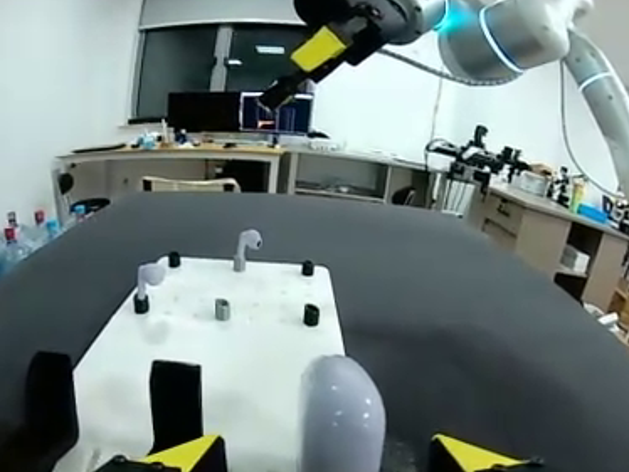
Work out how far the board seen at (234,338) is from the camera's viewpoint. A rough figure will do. 21 cm
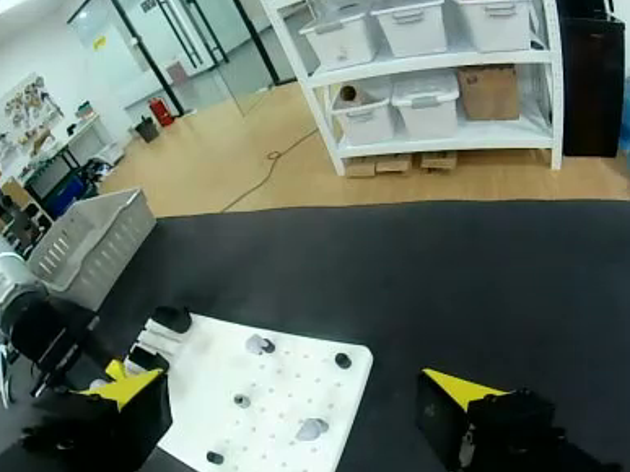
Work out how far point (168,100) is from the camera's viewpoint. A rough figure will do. 397 cm
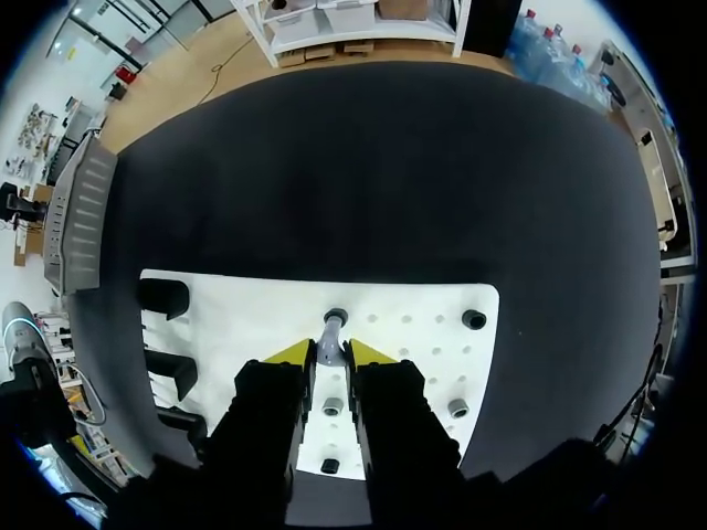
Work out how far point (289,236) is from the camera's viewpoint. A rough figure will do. 15 cm
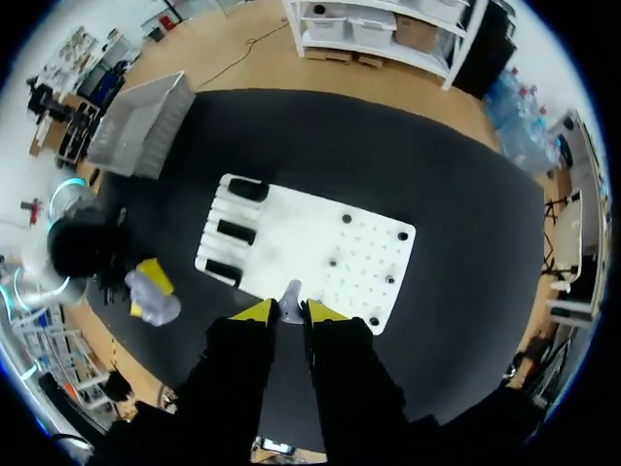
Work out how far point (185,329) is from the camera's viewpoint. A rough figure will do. 29 cm
